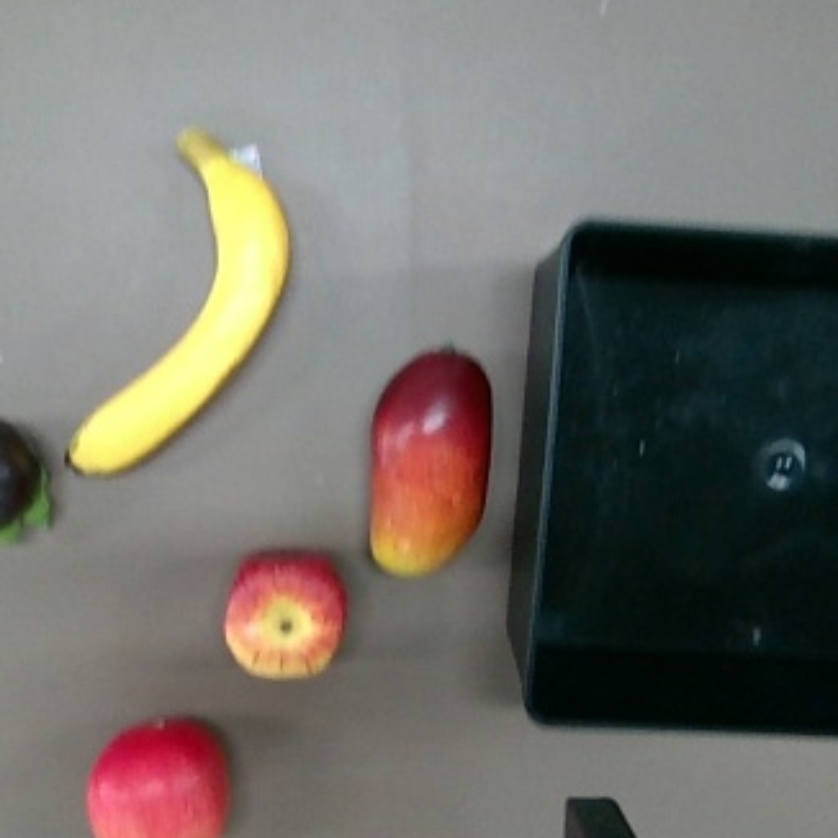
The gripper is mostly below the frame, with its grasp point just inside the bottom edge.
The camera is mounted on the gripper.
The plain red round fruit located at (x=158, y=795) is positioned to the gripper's left.
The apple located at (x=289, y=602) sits 34 cm from the gripper's fingertips.
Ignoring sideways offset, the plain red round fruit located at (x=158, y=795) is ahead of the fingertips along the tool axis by 34 cm.
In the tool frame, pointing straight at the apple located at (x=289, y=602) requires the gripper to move down.
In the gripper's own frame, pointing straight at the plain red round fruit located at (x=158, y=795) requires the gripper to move down.
